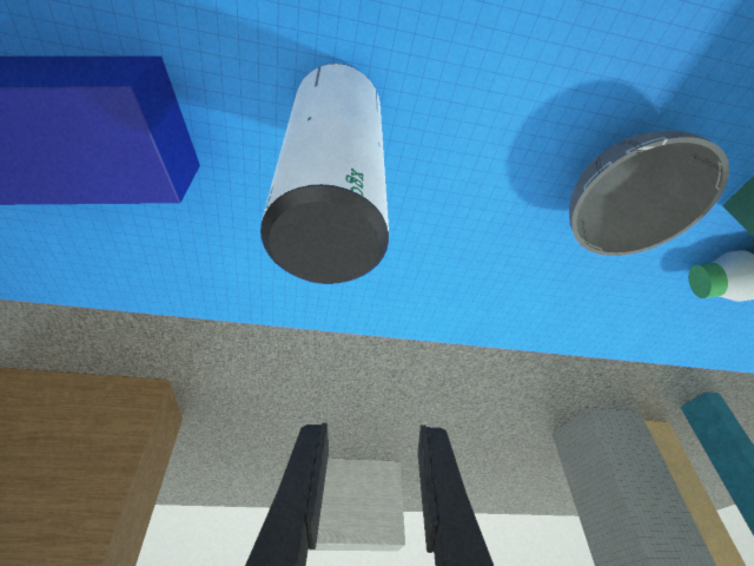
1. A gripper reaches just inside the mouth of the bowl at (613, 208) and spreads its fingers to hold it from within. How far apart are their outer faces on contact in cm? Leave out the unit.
8.7
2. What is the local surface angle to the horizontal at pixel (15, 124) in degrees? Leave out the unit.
0
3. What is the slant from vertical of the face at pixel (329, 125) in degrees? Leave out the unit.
0
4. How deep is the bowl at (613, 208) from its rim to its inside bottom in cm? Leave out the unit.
4.0
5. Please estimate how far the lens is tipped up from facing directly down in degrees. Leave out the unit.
47
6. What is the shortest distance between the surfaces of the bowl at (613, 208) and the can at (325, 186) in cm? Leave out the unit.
13.4
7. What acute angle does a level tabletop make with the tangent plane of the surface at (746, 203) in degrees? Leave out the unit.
90
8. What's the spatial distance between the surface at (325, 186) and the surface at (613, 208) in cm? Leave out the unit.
25.7
